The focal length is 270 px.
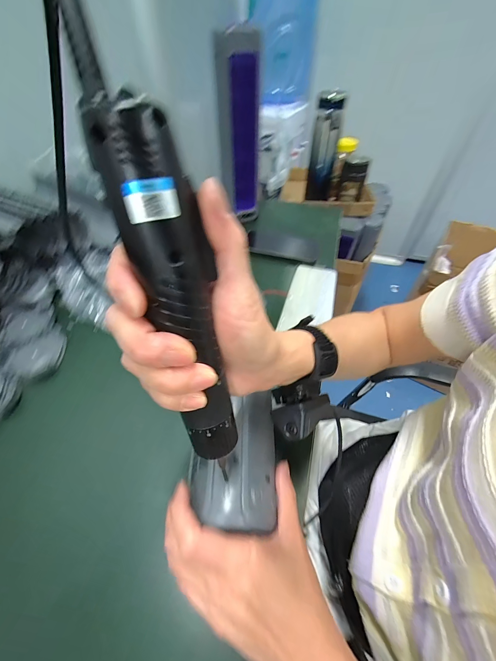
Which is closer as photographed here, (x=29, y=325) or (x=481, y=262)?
(x=481, y=262)

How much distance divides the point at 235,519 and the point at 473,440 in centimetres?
18.9

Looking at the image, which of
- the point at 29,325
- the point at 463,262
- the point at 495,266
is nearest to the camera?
the point at 495,266

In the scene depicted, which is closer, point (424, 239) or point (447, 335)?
point (447, 335)

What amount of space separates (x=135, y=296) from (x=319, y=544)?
0.464 meters

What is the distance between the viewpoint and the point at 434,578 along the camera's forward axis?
0.227 m

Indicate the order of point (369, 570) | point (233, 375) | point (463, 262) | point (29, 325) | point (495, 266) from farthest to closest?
1. point (463, 262)
2. point (29, 325)
3. point (369, 570)
4. point (495, 266)
5. point (233, 375)

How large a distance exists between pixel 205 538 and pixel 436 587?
19.3 cm

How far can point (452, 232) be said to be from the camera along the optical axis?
1.084m

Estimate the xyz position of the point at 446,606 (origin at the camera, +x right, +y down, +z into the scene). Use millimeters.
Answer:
(152, 211, 210)

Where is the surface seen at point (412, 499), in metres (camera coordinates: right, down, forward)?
(0.161, 0.166, 0.269)

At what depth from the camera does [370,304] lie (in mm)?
1592

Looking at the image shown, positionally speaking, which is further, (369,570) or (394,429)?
(394,429)

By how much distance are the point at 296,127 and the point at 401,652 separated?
164.8 cm

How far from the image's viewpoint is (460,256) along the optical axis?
1.135 meters

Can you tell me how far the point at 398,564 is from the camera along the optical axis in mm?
273

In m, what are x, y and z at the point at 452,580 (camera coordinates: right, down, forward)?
(0.154, 0.189, 0.207)

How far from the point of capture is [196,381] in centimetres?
14.9

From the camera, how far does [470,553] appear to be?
19.3cm

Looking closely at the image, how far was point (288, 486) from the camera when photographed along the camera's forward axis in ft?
0.856

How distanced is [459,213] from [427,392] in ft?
5.208

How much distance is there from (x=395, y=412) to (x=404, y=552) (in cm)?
37.1

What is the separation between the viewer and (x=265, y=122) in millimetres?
1253
